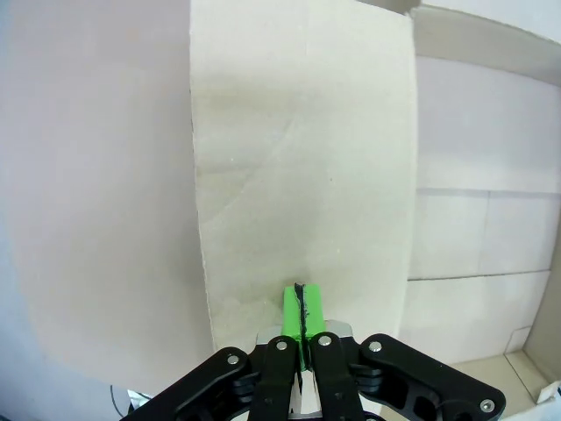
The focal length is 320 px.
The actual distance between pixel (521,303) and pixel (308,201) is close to 34.3 centimetres.
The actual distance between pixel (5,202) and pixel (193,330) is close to 31.3 centimetres.
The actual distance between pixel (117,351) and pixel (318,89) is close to 39.6 centimetres.
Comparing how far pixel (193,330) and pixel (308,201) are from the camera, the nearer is pixel (308,201).
